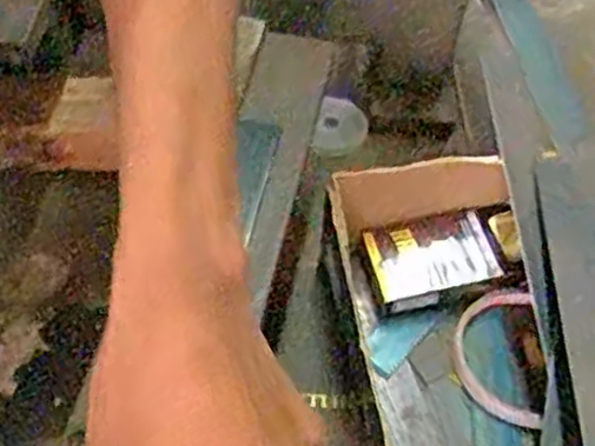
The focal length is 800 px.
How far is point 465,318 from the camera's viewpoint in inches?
18.21

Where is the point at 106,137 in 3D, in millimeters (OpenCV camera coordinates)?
(-120, -54, 503)

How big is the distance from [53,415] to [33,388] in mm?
21

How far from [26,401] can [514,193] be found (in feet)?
0.964

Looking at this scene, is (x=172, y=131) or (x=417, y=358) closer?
(x=172, y=131)

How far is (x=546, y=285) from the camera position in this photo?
0.430 m

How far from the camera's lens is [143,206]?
286 millimetres

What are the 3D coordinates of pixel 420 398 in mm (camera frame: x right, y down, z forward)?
(66, 95, 436)

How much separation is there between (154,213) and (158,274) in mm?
23

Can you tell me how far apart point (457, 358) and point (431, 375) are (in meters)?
0.019

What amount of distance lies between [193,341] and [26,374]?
0.665ft

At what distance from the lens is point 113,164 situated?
500 mm

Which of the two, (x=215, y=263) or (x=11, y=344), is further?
(x=11, y=344)

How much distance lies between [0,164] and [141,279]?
0.890 ft

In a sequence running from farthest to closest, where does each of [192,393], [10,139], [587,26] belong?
1. [587,26]
2. [10,139]
3. [192,393]

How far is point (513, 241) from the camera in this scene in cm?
47.1

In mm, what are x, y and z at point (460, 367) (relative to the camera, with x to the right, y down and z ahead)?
(89, 80, 446)

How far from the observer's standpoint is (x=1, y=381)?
429 millimetres

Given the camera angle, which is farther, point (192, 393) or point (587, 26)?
point (587, 26)

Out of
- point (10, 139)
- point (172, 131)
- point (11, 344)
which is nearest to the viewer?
point (172, 131)

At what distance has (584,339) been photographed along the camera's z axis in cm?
44.6

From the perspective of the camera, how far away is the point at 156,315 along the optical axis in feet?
0.893

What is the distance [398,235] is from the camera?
1.582ft
